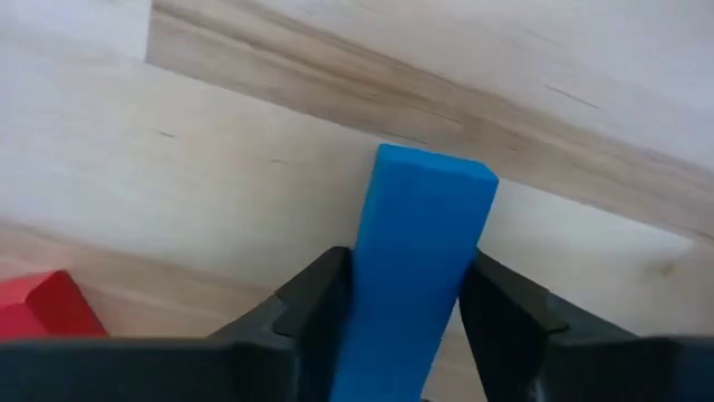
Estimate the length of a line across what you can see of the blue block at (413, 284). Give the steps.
Real size ≈ 2.7 cm
Opposite edges: (353, 269), (458, 295)
Size in the image = sqrt((458 - 353)^2 + (295 - 269)^2) = 108 px
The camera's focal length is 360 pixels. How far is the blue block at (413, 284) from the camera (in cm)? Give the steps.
Distance from the camera = focal length * real size / size in the image = 360 * 2.7 / 108 = 9.0 cm
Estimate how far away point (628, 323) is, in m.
0.108
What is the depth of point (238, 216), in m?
0.088
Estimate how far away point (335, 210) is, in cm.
8.9
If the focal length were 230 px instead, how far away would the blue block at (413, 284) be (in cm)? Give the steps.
Distance from the camera = focal length * real size / size in the image = 230 * 2.7 / 108 = 5.8 cm
